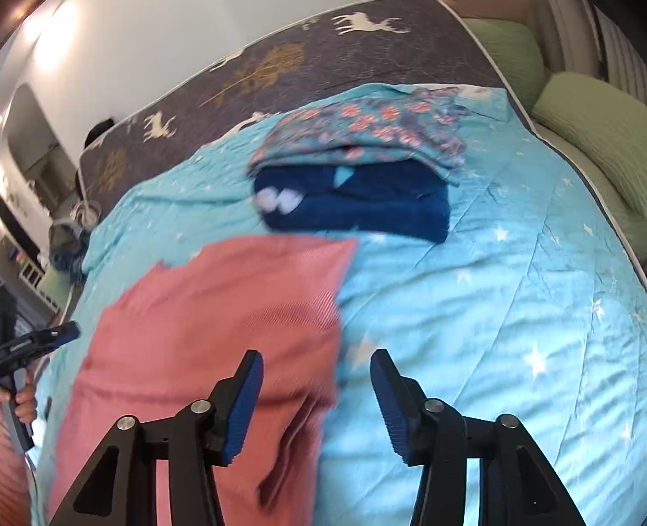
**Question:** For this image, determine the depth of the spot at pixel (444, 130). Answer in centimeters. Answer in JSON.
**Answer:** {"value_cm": 19.7}

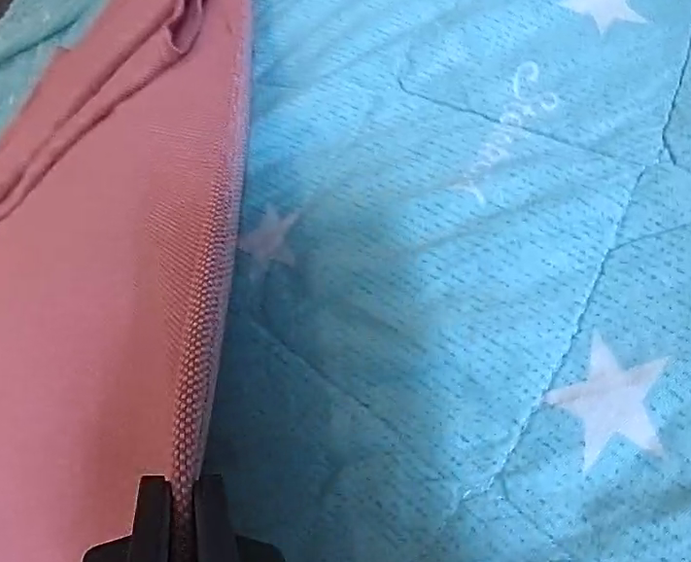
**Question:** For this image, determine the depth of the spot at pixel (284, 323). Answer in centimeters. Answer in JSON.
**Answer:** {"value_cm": 18.5}

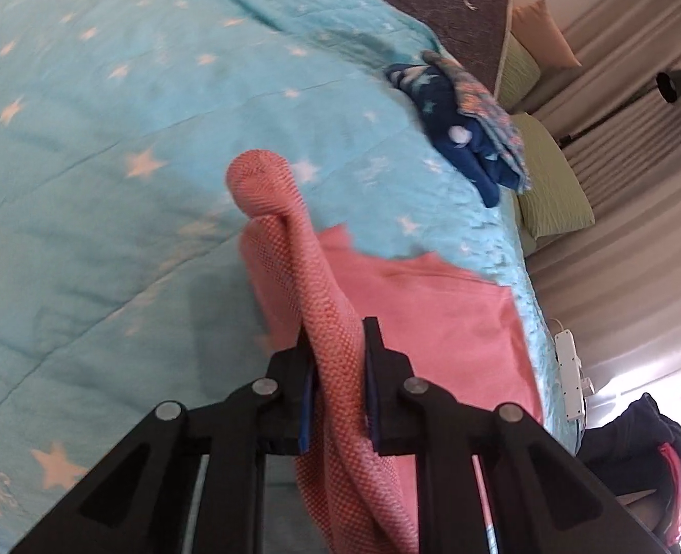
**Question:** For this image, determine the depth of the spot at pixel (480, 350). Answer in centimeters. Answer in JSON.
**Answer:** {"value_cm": 27.6}

